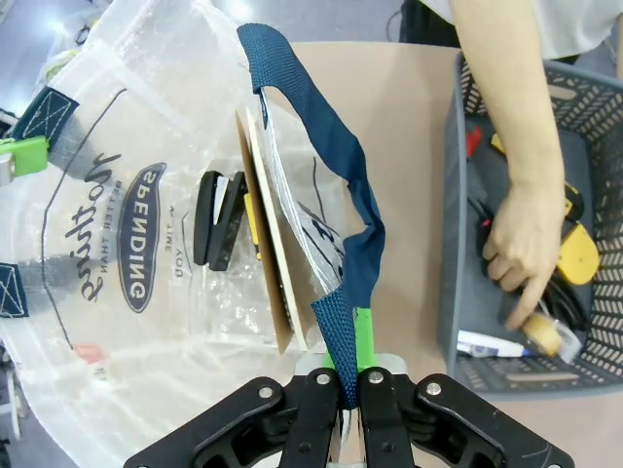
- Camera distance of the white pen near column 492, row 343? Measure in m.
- 0.344 m
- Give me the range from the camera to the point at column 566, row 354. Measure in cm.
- 32.2 cm
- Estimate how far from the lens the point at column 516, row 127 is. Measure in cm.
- 26.5 cm
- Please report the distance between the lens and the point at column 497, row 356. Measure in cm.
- 34.4 cm
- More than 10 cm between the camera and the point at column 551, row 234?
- Yes
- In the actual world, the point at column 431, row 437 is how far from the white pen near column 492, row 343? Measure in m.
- 0.302 m
